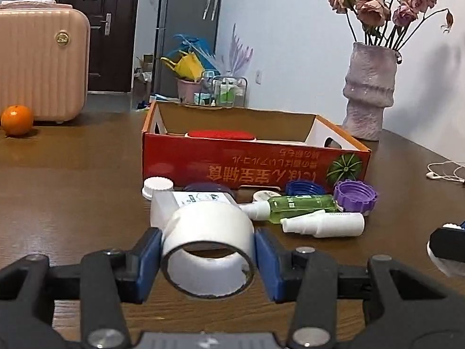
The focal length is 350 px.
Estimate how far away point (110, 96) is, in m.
4.697
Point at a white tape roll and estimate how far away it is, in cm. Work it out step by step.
Pixel: (220, 224)
Endpoints: (163, 247), (254, 252)
Size in pixels = √((254 − 163)² + (252 − 247)²) = 91 px
True size ≈ 3.6 cm
Distance = focal length × true size ÷ size in pixels = 350 × 3.6 ÷ 91 = 13.8 cm
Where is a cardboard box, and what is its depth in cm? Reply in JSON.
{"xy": [228, 160], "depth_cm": 47.2}
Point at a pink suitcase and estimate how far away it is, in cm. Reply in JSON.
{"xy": [22, 52], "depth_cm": 61.5}
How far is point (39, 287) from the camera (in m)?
0.078
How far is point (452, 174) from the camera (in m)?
0.651
